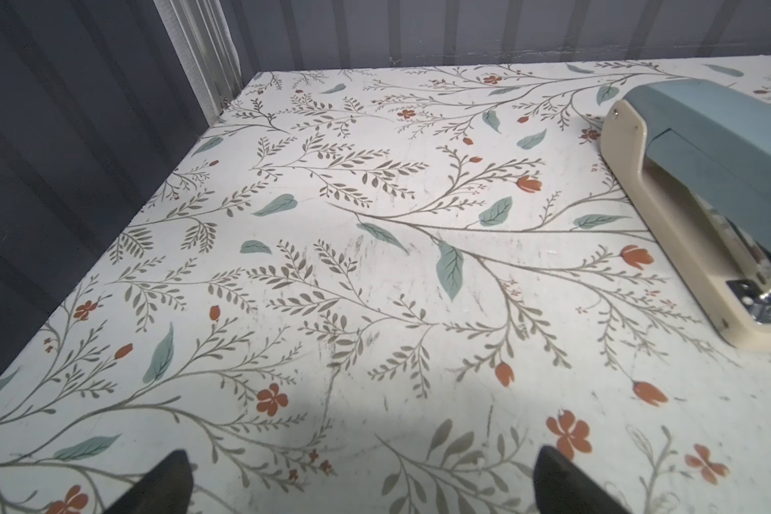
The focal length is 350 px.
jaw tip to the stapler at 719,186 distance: 18.9 centimetres
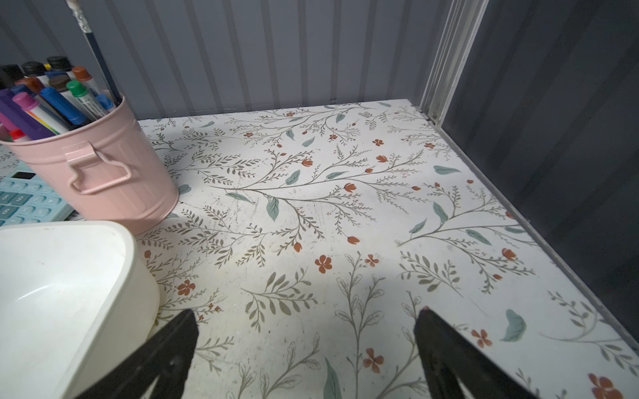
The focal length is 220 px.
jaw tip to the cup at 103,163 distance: 21.6 centimetres
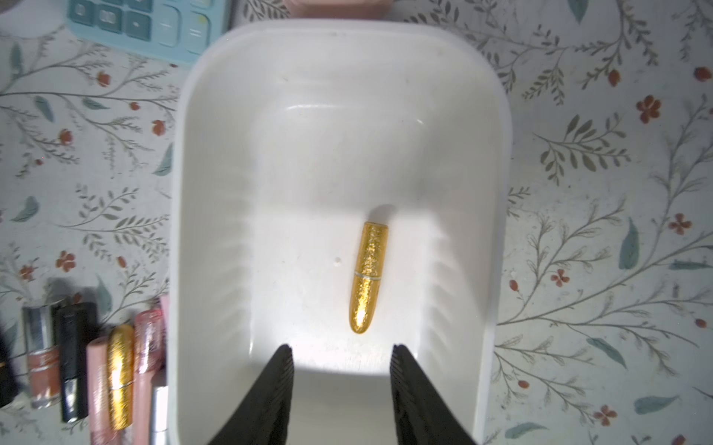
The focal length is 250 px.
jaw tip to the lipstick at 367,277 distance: 8.2 centimetres
